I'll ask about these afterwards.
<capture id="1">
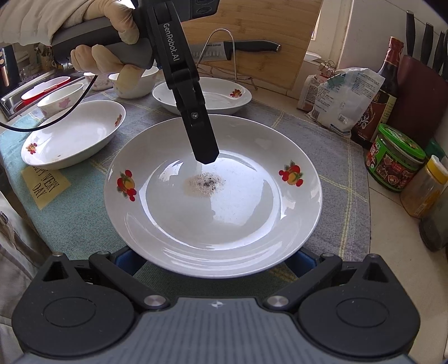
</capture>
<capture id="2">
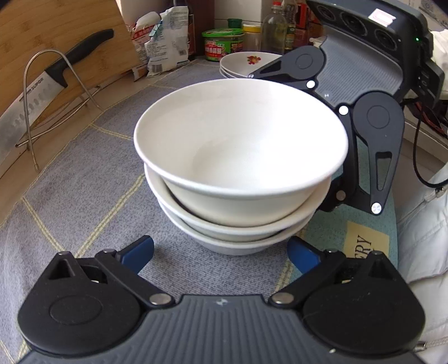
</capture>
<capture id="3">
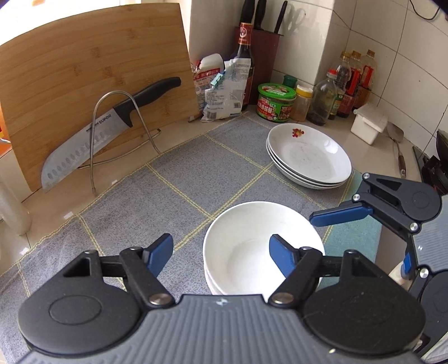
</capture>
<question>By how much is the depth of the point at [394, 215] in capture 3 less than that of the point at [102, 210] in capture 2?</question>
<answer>5.4 cm</answer>
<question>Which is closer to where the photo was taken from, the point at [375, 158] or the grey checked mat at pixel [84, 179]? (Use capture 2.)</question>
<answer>the point at [375, 158]</answer>
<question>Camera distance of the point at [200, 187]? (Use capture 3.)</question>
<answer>34.4 cm</answer>
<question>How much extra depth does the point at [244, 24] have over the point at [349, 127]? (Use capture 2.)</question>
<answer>28.8 cm</answer>
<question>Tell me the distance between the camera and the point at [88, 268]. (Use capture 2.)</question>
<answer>7.7 cm</answer>
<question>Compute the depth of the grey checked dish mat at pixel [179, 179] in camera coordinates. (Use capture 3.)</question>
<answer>35.1 cm</answer>
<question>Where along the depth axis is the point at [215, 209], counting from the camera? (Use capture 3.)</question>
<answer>31.8 cm</answer>
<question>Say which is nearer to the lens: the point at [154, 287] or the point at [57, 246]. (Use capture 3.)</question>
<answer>the point at [154, 287]</answer>
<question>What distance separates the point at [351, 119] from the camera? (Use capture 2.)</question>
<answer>12.6 cm</answer>
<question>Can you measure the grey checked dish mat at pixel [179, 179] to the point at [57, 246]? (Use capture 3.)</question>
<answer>23.4 cm</answer>
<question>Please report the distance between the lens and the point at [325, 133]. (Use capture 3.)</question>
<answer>52.9 cm</answer>
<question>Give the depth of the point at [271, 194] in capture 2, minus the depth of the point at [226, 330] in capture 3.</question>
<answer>2.3 cm</answer>
